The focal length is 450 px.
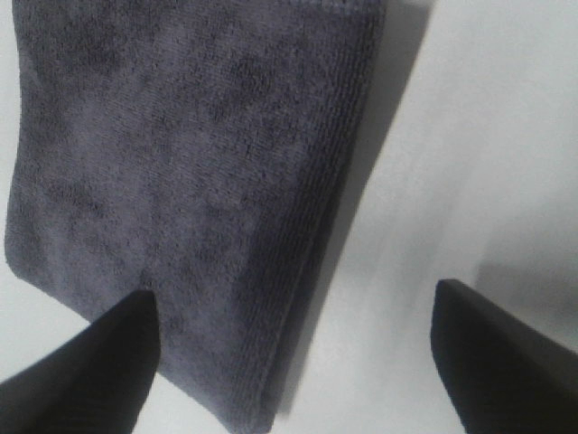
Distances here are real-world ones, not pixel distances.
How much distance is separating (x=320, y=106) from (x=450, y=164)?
0.150 ft

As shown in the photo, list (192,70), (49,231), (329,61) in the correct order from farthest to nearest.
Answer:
(49,231)
(192,70)
(329,61)

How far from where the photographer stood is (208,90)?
0.532 feet

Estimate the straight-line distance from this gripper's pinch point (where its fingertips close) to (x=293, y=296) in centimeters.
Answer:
3.2

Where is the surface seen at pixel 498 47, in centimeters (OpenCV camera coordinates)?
(6.3, -4.6, 13.7)

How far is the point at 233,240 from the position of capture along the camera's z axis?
0.529 feet

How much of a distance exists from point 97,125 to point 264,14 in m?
0.087

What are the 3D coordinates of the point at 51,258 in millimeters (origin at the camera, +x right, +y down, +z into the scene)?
(-110, 26, 211)

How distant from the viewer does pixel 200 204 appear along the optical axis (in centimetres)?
16.8

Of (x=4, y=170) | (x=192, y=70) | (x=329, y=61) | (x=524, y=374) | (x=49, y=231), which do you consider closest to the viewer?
(x=524, y=374)

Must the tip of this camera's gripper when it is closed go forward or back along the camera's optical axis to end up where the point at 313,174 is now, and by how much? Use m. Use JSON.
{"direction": "forward", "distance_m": 0.024}

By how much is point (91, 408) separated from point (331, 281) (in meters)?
0.099

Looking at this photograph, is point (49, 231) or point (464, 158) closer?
point (464, 158)

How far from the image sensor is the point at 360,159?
0.158 meters

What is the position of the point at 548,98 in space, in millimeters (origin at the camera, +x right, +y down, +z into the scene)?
(75, -30, 132)

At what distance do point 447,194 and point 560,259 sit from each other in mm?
37

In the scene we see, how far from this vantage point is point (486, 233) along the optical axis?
0.142 metres

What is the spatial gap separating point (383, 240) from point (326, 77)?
0.059 m

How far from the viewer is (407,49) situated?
147 millimetres

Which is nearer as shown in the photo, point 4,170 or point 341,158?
point 341,158

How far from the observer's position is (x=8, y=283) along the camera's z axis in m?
0.261

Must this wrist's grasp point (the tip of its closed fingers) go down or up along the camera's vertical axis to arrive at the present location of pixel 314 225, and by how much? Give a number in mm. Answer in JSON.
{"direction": "up", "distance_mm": 23}

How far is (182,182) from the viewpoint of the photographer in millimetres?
172

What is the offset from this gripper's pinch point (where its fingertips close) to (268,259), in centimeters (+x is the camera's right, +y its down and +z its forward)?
(-0.7, -1.1, 3.4)

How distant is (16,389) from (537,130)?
0.463 ft

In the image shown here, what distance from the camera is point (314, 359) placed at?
0.174 meters

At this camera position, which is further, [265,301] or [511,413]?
[265,301]
